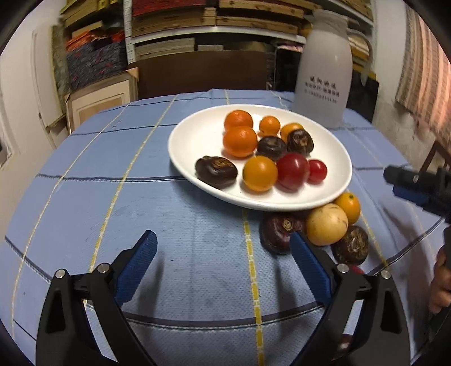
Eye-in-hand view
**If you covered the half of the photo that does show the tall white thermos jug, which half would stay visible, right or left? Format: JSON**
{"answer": "left"}

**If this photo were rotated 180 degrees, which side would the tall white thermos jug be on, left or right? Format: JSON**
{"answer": "left"}

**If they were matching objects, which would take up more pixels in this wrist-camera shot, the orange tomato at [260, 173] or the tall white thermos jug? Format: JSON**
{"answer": "the orange tomato"}

